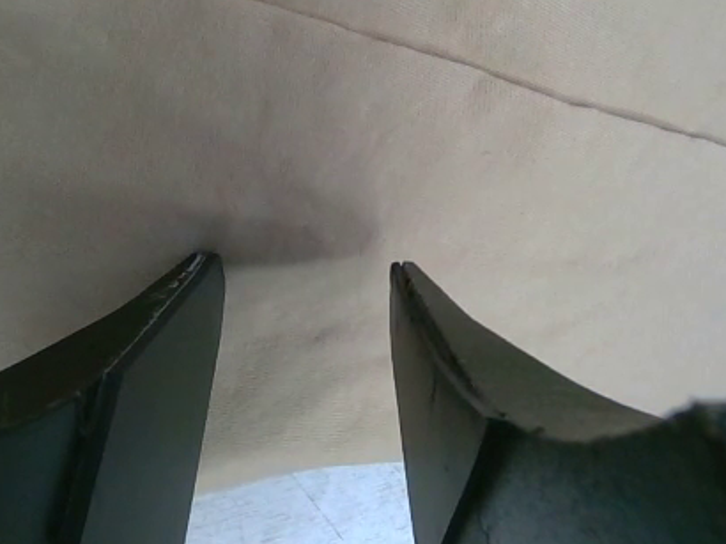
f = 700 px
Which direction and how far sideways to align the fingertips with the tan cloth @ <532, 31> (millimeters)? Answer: right by 50 mm
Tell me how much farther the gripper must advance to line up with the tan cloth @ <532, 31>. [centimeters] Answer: about 4.6 cm
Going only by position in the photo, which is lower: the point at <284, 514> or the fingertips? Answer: the point at <284, 514>
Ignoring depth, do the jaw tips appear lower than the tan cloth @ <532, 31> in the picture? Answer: yes
